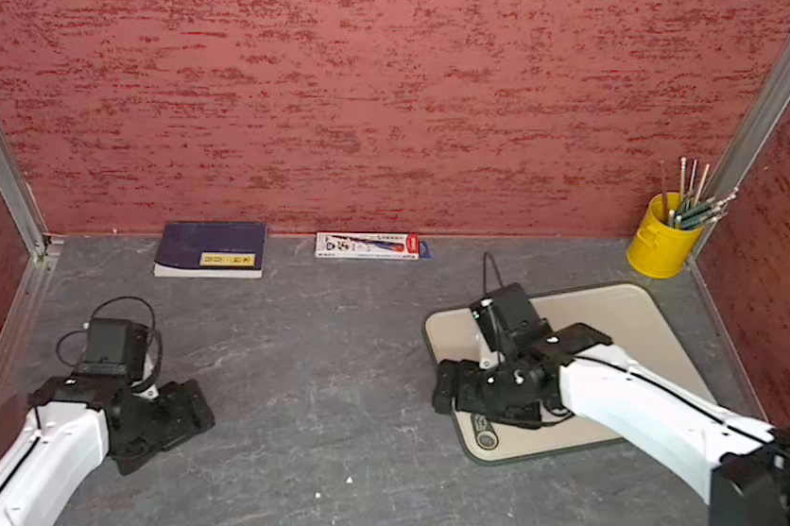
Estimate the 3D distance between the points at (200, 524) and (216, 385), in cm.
21.6
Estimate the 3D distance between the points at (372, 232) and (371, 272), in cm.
9.9
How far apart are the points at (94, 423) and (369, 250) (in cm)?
68.6
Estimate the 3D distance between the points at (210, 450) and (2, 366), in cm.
40.0
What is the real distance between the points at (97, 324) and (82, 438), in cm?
16.4
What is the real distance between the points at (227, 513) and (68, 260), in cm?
57.2
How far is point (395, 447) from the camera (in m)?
0.974
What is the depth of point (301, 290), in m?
1.164
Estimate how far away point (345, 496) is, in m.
0.930
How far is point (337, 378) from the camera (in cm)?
104.6
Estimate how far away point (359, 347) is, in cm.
109.4
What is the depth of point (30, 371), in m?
1.068
